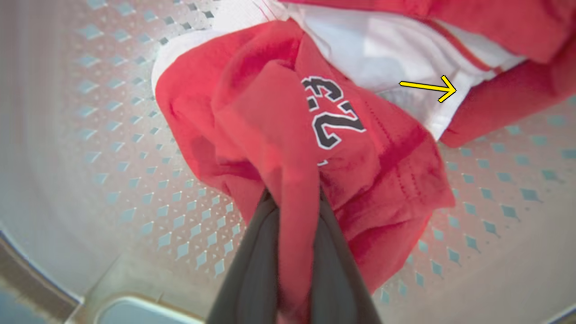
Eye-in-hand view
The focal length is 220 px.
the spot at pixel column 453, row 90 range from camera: 137 mm.
